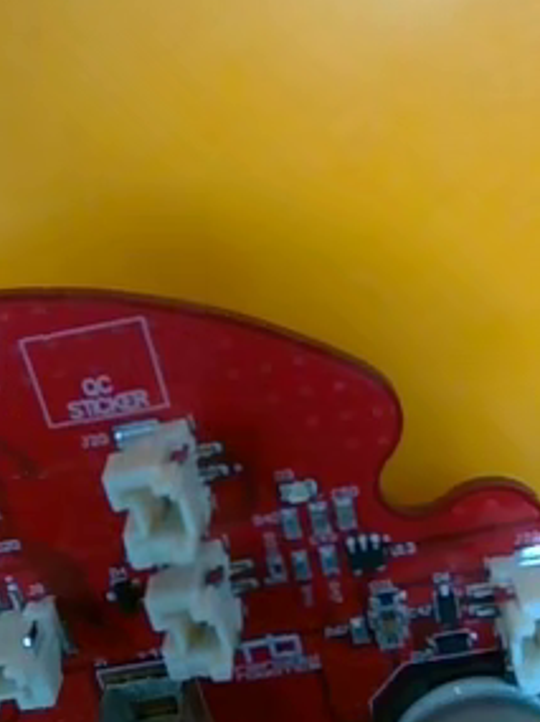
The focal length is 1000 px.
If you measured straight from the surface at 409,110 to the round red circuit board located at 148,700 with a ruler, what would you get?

That's roughly 0.05 m.

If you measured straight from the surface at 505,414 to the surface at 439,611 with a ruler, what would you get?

That's roughly 0.02 m.

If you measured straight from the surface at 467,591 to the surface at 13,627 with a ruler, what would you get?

That's roughly 0.04 m.

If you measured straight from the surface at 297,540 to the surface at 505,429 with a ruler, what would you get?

That's roughly 0.02 m.

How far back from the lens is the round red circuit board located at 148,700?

I'd say 0.08 m.

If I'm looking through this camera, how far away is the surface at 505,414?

Its depth is about 0.09 m.

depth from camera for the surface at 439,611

Approximately 0.08 m.

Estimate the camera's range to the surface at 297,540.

0.08 m or so.

